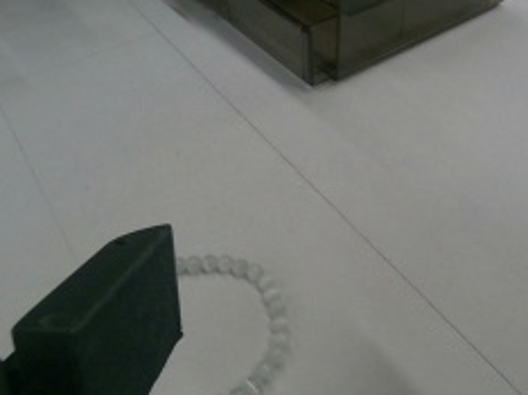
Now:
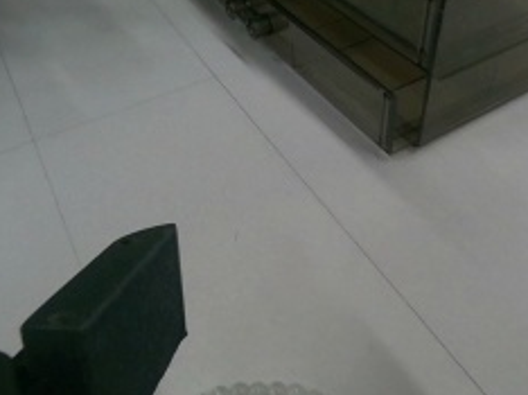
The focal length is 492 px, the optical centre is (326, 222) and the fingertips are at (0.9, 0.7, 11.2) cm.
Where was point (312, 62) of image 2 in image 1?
[245, 15]
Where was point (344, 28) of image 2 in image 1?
out of view
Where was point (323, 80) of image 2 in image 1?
[256, 30]
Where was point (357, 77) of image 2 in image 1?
[281, 20]
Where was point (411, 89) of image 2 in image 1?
[326, 26]
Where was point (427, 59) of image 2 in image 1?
out of view
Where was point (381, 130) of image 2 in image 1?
[303, 65]
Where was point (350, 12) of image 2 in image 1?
out of view
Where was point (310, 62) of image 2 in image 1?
[244, 15]
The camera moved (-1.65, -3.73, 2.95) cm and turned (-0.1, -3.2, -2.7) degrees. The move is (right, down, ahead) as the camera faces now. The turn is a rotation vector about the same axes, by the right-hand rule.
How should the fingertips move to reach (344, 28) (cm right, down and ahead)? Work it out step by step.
Match in image 1: out of view, so can't triangulate
Depth: about 21.8 cm
Right of the camera = (x - centre x) * depth / focal length = (344 - 326) * 21.8 / 492 = 0.8 cm
Down from the camera = (y - centre y) * depth / focal length = (28 - 222) * 21.8 / 492 = -8.6 cm
Offset = (right, down, depth) - fingertips = (0.8, -8.6, 21.8) - (0.9, 0.7, 11.2) = (-0.1, -9.3, 10.6) cm
Between the fingers? no
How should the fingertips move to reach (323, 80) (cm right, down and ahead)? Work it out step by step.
Match in image 1: (256, 30)
Lens distortion: small
Without the rotation = (256, 30) rotated by (0.1, 3.2, 2.7) degrees = (293, 28)
Disparity in y = 28 - 80 = -52 px
Pixels from centre = 28 - 222 = -194 px
Depth = (focal length * move down - pixels from centre * move ahead) / disparity = (492 * (-3.73) - (-194) * 2.95) / (-52) = (-1835.16 - (-572.3)) / (-52) = -1262.86 / (-52) = 24.3 cm
Right of the camera = (x - centre x) * depth / focal length = (323 - 326) * 24.3 / 492 = -0.1 cm
Down from the camera = (y - centre y) * depth / focal length = (80 - 222) * 24.3 / 492 = -7.0 cm
Offset = (right, down, depth) - fingertips = (-0.1, -7.0, 24.3) - (0.9, 0.7, 11.2) = (-1.0, -7.7, 13.1) cm
Between the fingers? no
